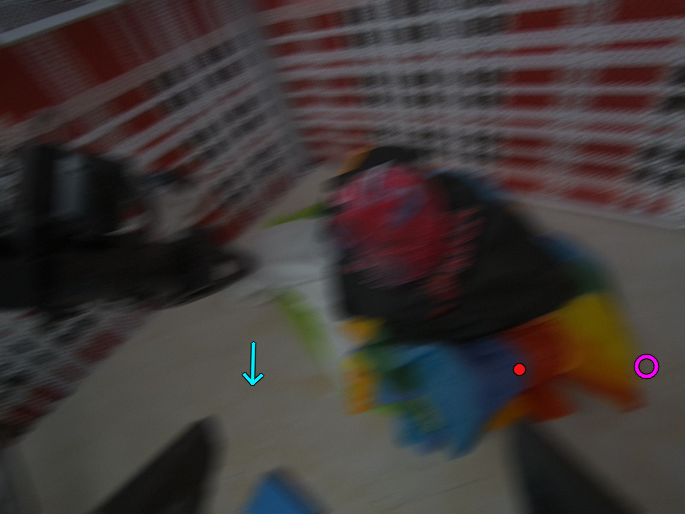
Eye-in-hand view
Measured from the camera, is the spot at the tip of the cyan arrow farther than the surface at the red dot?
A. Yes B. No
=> A
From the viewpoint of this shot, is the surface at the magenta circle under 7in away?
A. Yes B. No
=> B
